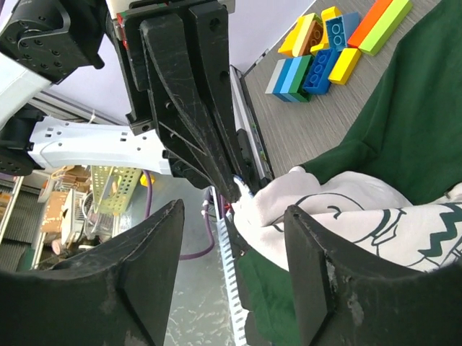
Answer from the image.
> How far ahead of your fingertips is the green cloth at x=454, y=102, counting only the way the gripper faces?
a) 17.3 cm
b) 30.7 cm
a
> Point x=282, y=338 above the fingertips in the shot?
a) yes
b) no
b
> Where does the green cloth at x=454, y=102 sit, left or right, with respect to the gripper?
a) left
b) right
b
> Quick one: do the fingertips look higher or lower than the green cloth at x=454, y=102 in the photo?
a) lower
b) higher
a
